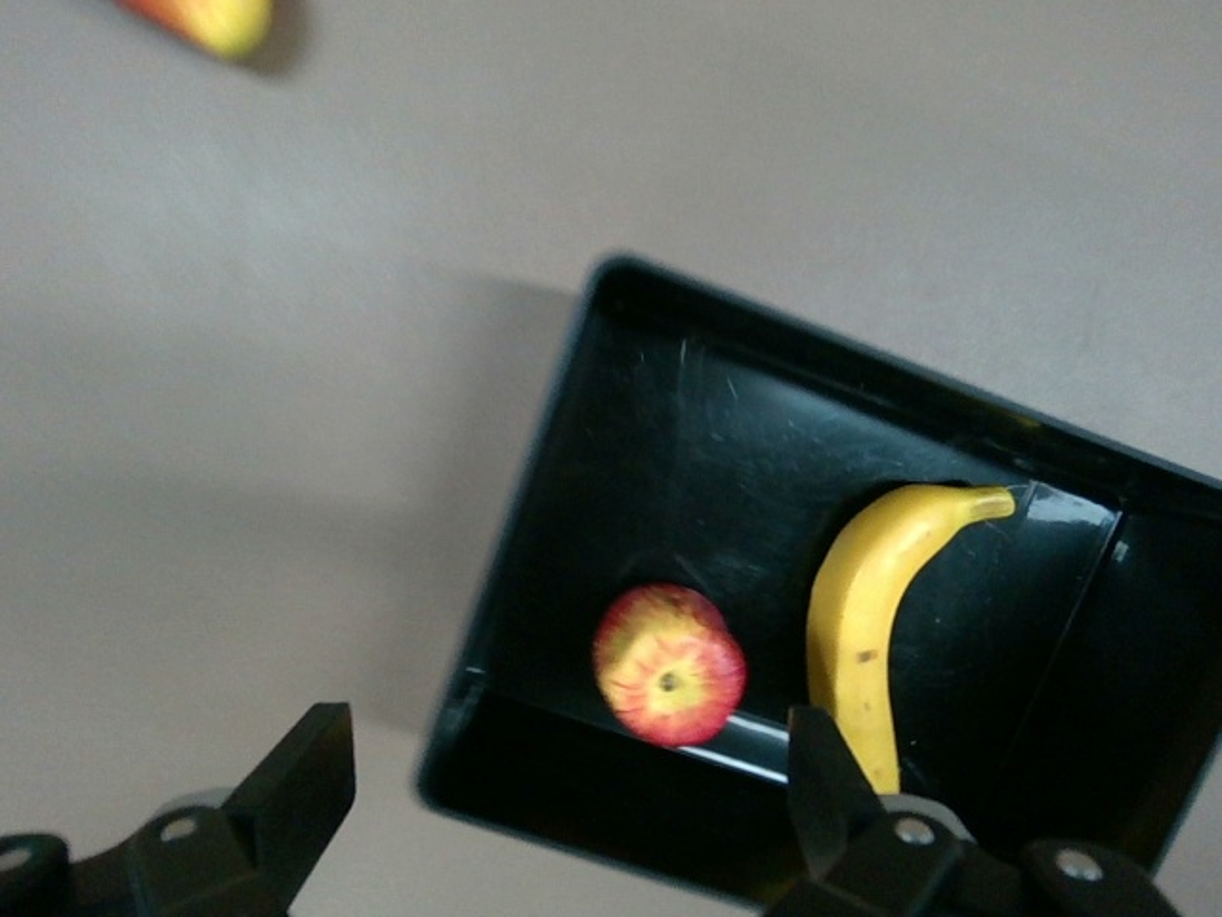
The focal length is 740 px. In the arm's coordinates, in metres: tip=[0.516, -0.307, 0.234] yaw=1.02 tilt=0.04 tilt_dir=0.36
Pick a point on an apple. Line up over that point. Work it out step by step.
Apple: pixel (669, 661)
Spot straight below the gripper: (584, 535)
Gap right in the image ≈ 0.038 m
Gap up in the image ≈ -0.047 m
Image right, in the arm's axes = (cos(yaw), sin(yaw)) = (cos(1.02), sin(1.02)) = (0.523, 0.852)
Image up, in the arm's axes = (-sin(yaw), cos(yaw)) = (-0.852, 0.523)
Move = gap right × image right + gap up × image up = 0.038 × (0.523, 0.852) + (-0.047) × (-0.852, 0.523) = (0.060, 0.008) m
New position = tip + move = (0.516, -0.307) + (0.060, 0.008) = (0.576, -0.299) m
Length of the move = √(0.060² + 0.008²) = 0.061 m
Already lined up (within 0.02 m)? 0.061 ≥ 0.02, so no
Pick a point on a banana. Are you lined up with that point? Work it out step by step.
Banana: pixel (860, 612)
Spot straight below the gripper: (584, 535)
Gap right in the image ≈ 0.135 m
Gap up in the image ≈ -0.034 m
Image right, in the arm's axes = (cos(yaw), sin(yaw)) = (cos(1.02), sin(1.02)) = (0.523, 0.852)
Image up, in the arm's axes = (-sin(yaw), cos(yaw)) = (-0.852, 0.523)
Move = gap right × image right + gap up × image up = 0.135 × (0.523, 0.852) + (-0.034) × (-0.852, 0.523) = (0.100, 0.097) m
New position = tip + move = (0.516, -0.307) + (0.100, 0.097) = (0.616, -0.210) m
Length of the move = √(0.100² + 0.097²) = 0.139 m
Lined up (within 0.02 m)? 0.139 ≥ 0.02, so no
